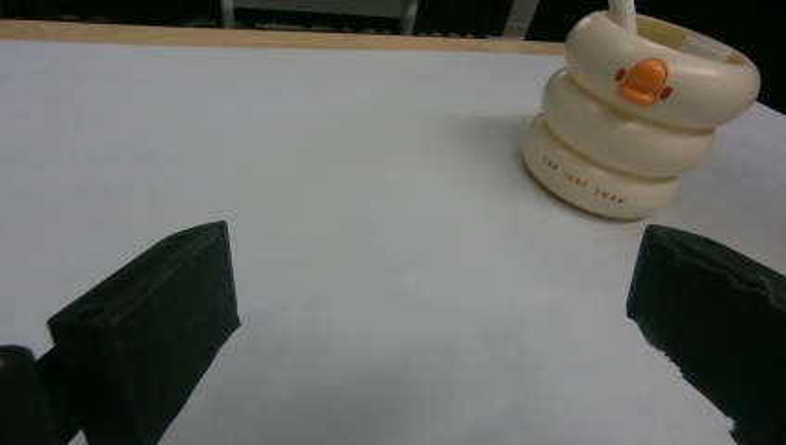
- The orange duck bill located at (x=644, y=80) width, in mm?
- Width-wise, the orange duck bill located at (x=644, y=80) comes in at 16 millimetres.
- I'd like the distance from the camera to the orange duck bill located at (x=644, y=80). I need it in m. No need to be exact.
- Seen from the camera, the orange duck bill located at (x=644, y=80) lies at a depth of 0.19 metres.
